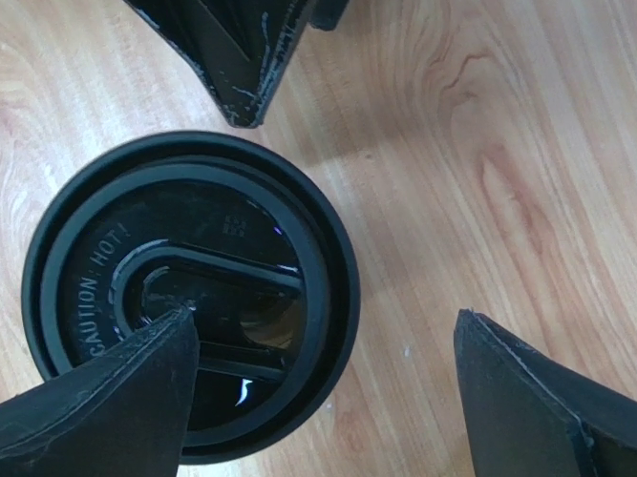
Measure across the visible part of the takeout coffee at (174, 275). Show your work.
True size ~ 8.3 cm
Endpoints: (52, 201), (340, 376)
Size in the image = sqrt((340 - 52)**2 + (376 - 201)**2) = 337 px
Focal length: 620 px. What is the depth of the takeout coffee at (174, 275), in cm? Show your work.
Depth = focal length * true size / size in the image = 620 * 8.3 / 337 = 15.3 cm
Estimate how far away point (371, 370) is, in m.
0.26
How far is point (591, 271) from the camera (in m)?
0.26
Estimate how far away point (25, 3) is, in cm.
26.4
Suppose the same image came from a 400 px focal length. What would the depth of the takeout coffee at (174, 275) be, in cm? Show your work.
Depth = focal length * true size / size in the image = 400 * 8.3 / 337 = 9.9 cm
